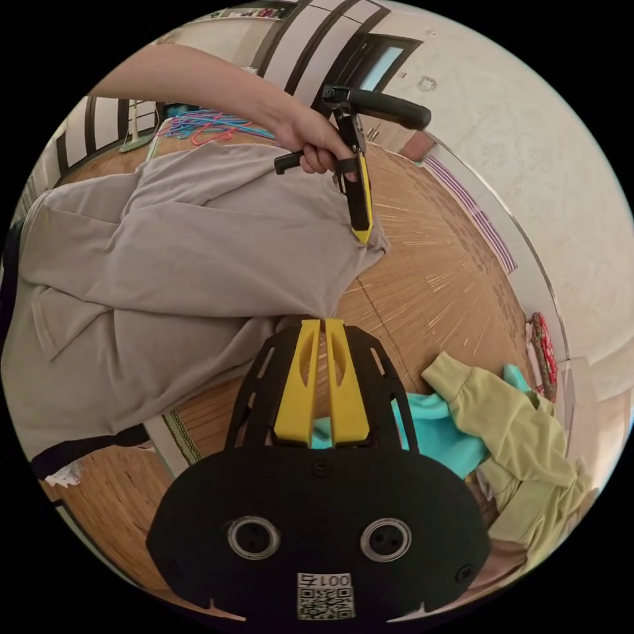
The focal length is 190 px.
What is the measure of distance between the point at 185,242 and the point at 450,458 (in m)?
0.406

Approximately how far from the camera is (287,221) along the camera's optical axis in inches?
9.62

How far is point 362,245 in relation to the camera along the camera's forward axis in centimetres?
29.2

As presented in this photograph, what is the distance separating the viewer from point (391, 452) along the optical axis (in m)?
0.047

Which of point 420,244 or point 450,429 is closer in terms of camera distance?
point 450,429

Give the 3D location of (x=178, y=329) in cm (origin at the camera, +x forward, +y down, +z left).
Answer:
(14.7, 0.5, 13.3)

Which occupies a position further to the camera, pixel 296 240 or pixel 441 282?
pixel 441 282

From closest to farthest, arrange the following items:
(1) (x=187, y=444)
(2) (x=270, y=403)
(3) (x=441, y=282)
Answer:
(2) (x=270, y=403)
(1) (x=187, y=444)
(3) (x=441, y=282)

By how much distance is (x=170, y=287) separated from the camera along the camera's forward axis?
0.151 meters

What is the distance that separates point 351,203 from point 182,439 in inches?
14.05

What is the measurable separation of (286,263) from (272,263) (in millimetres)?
18

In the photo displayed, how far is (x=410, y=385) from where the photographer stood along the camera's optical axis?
246 millimetres

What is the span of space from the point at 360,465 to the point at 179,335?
17.8 cm

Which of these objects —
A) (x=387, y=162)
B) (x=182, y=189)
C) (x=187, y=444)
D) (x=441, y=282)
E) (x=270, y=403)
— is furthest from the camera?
(x=387, y=162)

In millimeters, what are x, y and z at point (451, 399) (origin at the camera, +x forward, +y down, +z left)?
(219, 110, -194)

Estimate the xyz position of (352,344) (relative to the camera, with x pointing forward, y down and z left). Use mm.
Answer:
(97, 11, -17)

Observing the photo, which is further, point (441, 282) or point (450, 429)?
point (441, 282)

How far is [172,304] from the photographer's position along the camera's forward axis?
0.147m

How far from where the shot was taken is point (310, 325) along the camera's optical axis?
0.361ft

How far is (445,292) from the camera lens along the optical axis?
0.392 meters

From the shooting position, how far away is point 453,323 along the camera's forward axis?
0.360 m

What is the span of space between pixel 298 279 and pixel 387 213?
0.362m

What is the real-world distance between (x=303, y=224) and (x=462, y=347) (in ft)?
1.356
